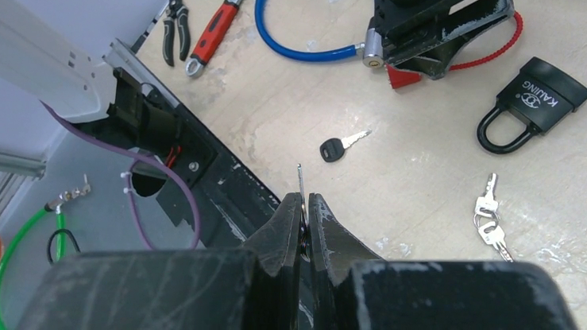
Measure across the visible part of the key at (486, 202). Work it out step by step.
Real size ≈ 3.6 cm
Edge pixels: (486, 217), (488, 178)
Size in pixels = sqrt((488 - 486)^2 + (217 - 178)^2) = 39 px
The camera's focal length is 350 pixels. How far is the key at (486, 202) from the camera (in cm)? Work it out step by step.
Depth = focal length * real size / size in pixels = 350 * 3.6 / 39 = 32.3 cm
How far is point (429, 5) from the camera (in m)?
0.25
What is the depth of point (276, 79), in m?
0.47
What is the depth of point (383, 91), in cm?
39.4
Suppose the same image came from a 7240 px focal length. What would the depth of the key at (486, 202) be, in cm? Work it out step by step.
Depth = focal length * real size / size in pixels = 7240 * 3.6 / 39 = 668.3 cm
